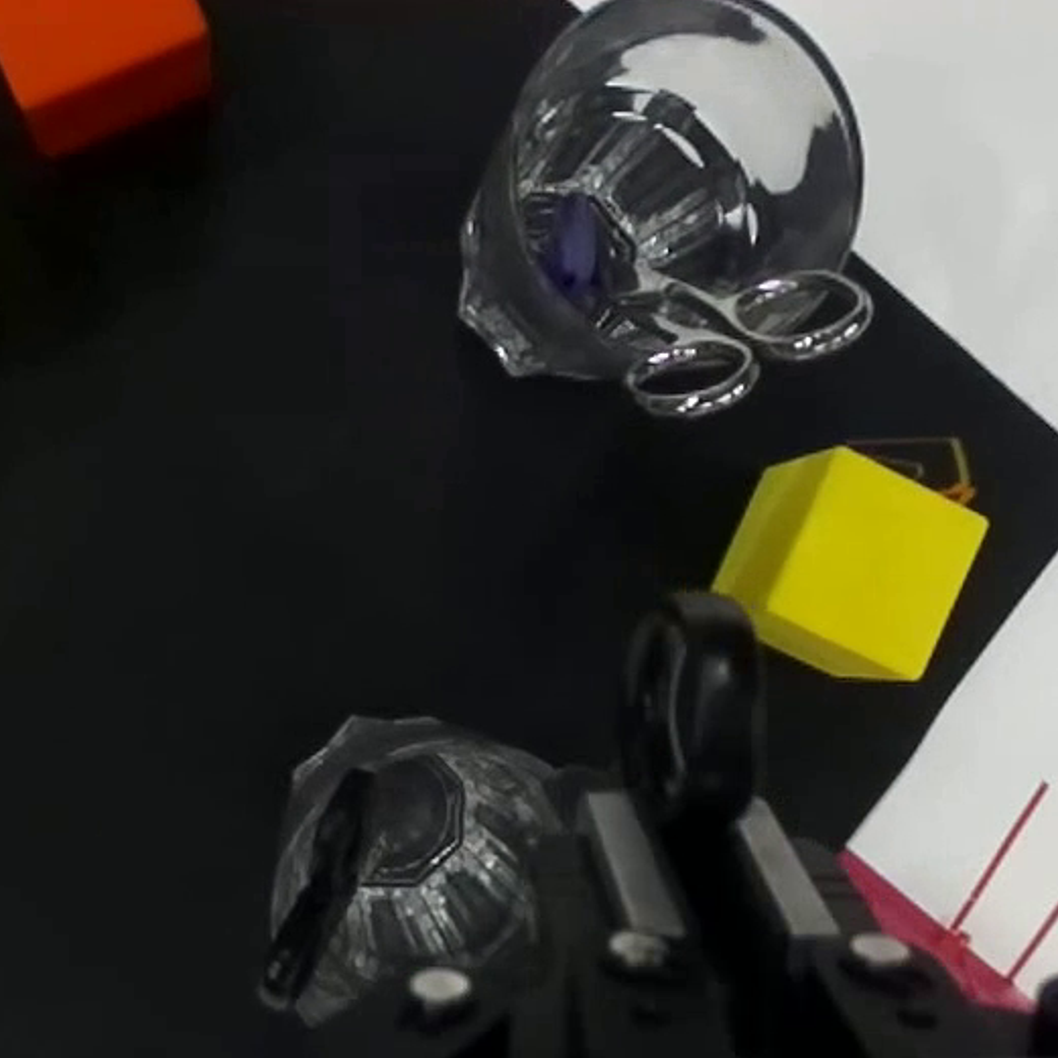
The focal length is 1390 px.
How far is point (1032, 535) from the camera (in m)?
0.44
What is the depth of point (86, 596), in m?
0.40
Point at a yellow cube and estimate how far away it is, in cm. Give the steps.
Position in the image: (855, 547)
Opposite edges: (744, 518), (949, 613)
Apparent size = √((949 − 744)² + (613 − 518)²) = 226 px
Real size ≈ 6.3 cm
Distance from the camera = focal length × real size ÷ apparent size = 1390 × 6.3 ÷ 226 = 38.7 cm
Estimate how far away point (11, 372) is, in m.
0.39
